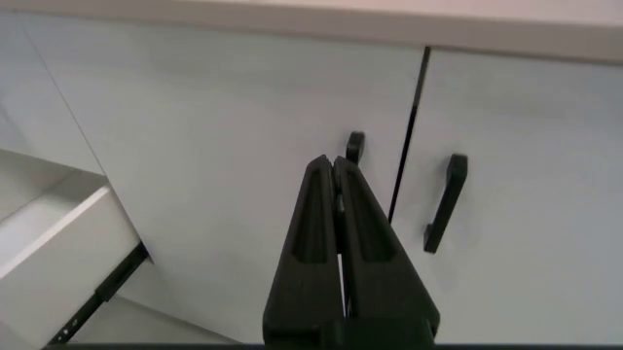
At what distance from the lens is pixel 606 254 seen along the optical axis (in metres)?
0.28

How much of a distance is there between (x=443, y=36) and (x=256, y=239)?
322 millimetres

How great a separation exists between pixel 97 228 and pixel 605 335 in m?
0.67

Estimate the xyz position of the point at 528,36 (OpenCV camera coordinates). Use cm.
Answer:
(12.6, -8.1, 17.9)

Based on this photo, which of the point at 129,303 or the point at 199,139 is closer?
the point at 199,139

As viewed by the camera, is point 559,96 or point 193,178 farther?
point 193,178

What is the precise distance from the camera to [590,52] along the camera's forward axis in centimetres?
17.3

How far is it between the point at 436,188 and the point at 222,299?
456mm

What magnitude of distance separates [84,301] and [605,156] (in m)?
0.64

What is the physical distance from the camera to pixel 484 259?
1.061 feet

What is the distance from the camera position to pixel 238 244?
44.4 cm

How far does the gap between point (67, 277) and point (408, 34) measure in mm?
531

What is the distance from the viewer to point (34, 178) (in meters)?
0.66

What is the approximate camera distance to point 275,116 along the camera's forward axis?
0.28 meters

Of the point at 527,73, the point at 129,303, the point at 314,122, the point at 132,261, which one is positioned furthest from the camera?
the point at 129,303

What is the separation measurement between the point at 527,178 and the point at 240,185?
0.27 m

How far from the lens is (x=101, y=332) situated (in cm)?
75.7

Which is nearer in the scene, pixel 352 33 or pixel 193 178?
pixel 352 33

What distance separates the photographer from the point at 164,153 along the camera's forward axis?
365 mm

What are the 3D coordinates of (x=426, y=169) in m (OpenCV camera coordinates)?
(0.103, -0.006, 0.277)

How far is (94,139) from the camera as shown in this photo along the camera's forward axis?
1.287 feet

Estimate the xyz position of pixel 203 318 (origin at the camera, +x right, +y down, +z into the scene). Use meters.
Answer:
(-0.224, 0.303, 0.679)

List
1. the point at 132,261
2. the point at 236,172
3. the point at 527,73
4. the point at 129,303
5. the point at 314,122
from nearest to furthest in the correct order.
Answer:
the point at 527,73, the point at 314,122, the point at 236,172, the point at 132,261, the point at 129,303
